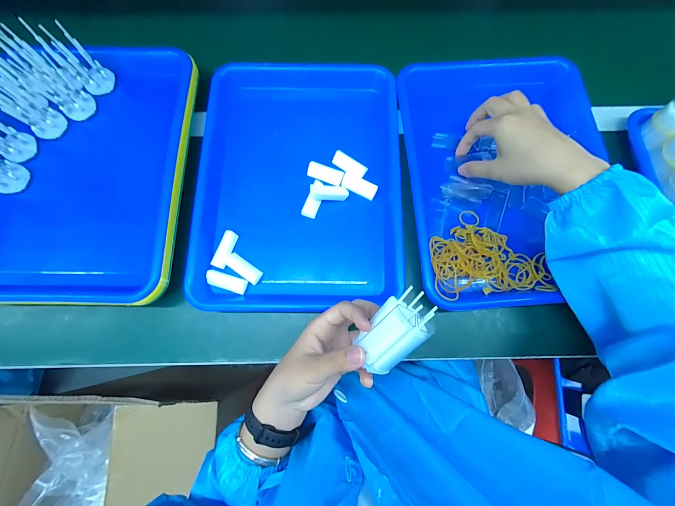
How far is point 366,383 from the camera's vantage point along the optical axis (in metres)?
0.255

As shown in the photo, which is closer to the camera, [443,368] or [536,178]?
[536,178]

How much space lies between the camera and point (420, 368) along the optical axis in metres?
0.422

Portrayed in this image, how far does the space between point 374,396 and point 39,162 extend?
51.9cm

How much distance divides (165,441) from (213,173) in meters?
0.524

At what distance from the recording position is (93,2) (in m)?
0.576

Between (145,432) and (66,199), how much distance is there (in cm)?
41.8

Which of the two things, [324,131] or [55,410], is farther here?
[55,410]

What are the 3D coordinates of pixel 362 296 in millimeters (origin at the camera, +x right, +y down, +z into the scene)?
(30, 52, 348)

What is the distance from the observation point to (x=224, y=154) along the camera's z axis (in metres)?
0.374

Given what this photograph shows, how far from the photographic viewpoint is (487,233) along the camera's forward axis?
35.4 cm

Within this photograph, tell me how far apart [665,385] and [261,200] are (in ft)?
1.402

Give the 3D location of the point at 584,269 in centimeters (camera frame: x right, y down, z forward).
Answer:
(23.9, 1.6, 27.8)

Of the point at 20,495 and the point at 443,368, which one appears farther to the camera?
the point at 20,495

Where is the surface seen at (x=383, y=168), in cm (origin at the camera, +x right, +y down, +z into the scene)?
(5.9, -10.8, 36.8)

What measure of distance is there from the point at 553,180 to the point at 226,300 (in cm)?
36.6

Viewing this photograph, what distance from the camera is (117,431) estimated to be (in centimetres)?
48.2

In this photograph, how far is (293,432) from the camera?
0.957 feet

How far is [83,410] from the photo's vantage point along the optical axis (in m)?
0.619

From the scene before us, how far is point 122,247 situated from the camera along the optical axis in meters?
0.487

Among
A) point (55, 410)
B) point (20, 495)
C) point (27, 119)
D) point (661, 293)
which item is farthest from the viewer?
point (55, 410)

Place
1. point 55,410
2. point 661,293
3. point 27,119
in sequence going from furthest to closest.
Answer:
1. point 55,410
2. point 27,119
3. point 661,293

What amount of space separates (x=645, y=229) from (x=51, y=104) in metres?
0.646
